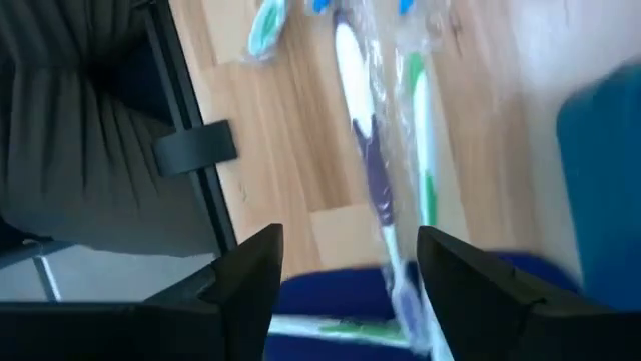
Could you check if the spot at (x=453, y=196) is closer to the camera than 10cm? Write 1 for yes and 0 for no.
0
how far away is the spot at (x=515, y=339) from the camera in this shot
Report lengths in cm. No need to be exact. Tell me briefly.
Somewhere near 6cm.
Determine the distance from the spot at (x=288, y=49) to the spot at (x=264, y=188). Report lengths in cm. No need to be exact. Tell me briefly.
Somewhere around 8cm.
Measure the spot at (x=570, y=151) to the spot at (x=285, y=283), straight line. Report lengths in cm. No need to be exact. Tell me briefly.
Estimated: 17cm.
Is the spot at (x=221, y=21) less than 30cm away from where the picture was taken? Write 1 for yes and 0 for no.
1
